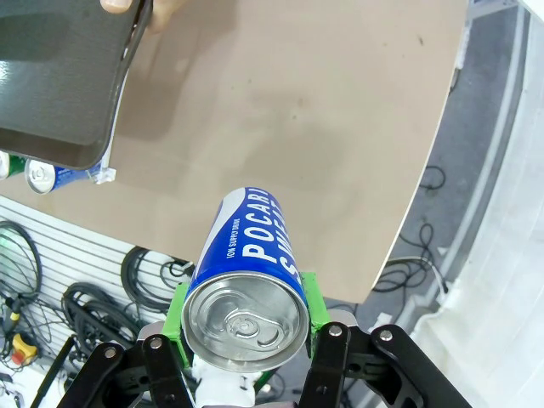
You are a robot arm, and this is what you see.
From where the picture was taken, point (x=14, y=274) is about 0.631 meters away.
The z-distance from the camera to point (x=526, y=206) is 1.157 meters.
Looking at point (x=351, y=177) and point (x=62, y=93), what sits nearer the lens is point (x=62, y=93).
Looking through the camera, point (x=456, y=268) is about 1.523 meters away.
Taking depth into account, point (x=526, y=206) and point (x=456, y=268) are 0.543 meters apart.
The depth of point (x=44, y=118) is 0.236 meters.
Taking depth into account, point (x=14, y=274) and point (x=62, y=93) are 0.718 meters apart.
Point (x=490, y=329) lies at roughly 1.107 meters from the camera.
